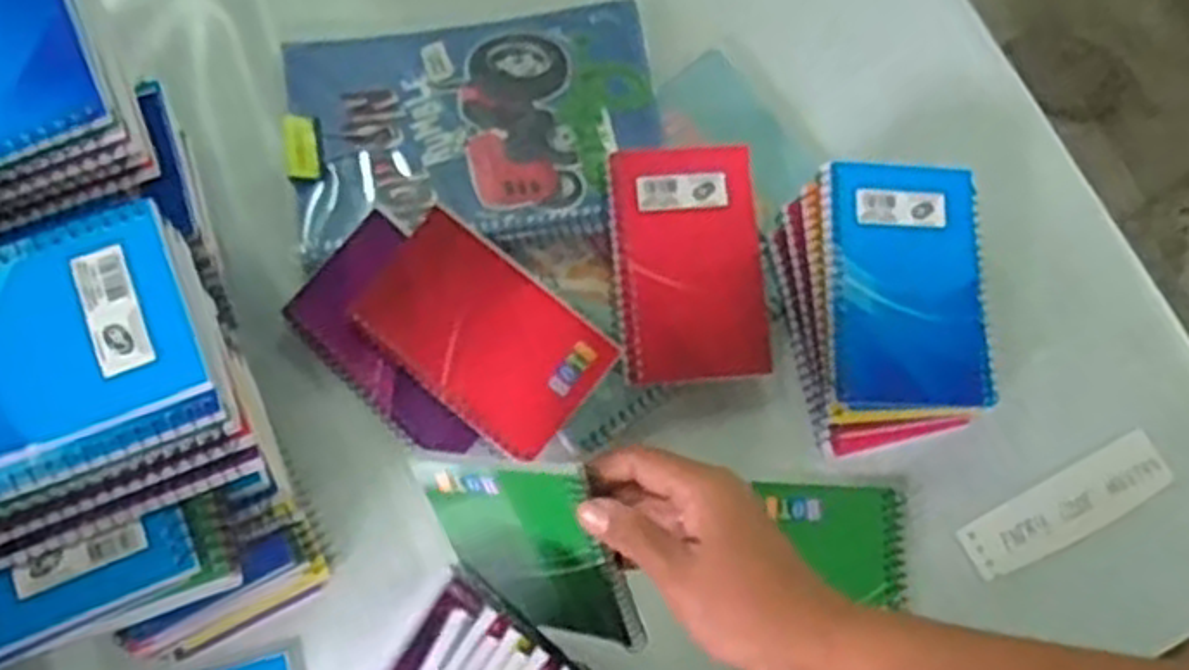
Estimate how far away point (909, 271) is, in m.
0.589
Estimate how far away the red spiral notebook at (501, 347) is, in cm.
60.0
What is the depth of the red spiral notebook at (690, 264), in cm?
61.6
